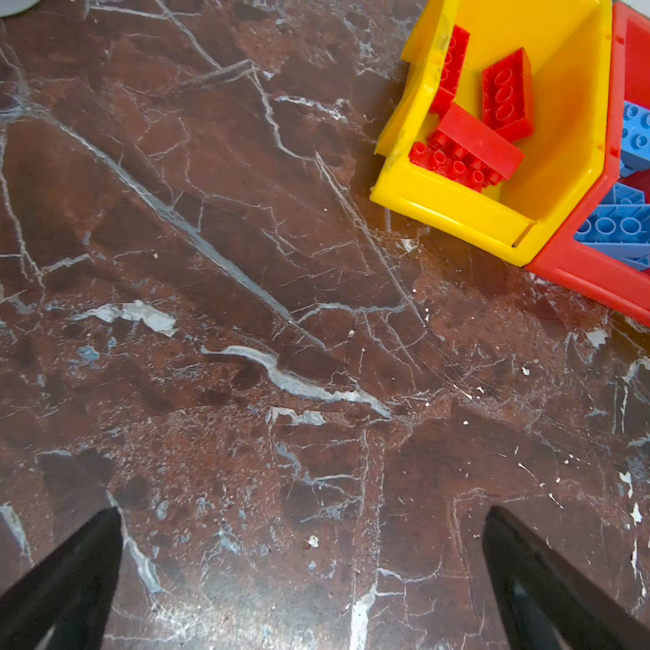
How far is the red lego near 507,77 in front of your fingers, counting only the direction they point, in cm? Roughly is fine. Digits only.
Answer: 28
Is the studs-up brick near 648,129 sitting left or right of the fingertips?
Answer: right
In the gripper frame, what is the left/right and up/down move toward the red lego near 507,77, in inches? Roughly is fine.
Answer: right by 7, up by 5
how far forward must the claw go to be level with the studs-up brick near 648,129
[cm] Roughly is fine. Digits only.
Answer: 26
